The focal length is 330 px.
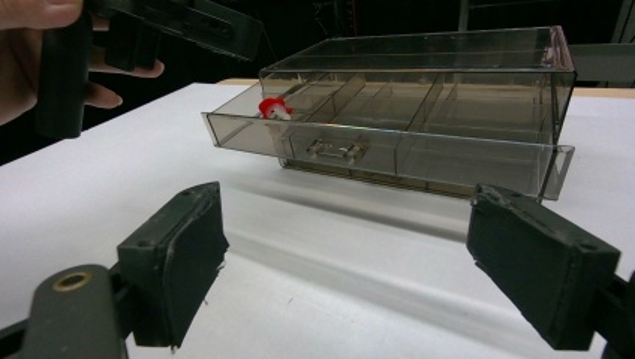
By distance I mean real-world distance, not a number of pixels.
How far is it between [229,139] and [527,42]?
26.7 centimetres

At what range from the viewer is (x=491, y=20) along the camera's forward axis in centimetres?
163.2

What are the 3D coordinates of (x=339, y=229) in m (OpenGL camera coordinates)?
(0.018, -0.040, -0.256)

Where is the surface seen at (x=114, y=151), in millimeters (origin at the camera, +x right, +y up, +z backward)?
(-287, 39, -459)

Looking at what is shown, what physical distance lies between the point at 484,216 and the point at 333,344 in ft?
0.421

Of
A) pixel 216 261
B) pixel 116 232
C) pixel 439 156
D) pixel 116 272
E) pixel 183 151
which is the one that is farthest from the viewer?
pixel 183 151

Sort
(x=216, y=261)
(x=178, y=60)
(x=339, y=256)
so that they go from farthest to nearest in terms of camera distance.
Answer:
(x=178, y=60), (x=339, y=256), (x=216, y=261)

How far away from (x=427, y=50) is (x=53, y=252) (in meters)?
0.394

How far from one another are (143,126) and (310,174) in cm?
35.1

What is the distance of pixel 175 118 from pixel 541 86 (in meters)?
0.507

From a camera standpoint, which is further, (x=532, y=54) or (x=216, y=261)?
(x=532, y=54)

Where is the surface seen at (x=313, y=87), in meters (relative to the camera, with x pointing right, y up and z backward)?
(-0.003, 0.081, -0.287)

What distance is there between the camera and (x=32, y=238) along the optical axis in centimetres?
30.8

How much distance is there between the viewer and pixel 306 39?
69.53 inches

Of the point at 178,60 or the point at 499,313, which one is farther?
the point at 178,60

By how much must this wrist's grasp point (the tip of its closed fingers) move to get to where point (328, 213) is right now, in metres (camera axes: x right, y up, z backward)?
(0.001, -0.022, -0.164)

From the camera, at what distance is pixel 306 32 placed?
175.3cm

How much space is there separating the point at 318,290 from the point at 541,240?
162 mm

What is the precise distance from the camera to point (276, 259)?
240 mm

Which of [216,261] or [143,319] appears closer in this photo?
[143,319]

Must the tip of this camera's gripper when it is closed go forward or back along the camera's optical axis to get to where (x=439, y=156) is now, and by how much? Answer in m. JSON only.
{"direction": "forward", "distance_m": 0.058}

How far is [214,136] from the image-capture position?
0.254m

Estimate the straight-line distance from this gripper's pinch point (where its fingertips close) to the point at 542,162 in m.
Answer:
0.102

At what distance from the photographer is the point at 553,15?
61.38 inches

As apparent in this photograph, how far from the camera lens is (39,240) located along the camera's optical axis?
30.3cm

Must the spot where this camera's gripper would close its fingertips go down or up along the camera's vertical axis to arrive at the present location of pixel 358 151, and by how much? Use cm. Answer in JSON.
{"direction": "up", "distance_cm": 2.3}

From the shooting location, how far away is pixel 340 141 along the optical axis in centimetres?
19.5
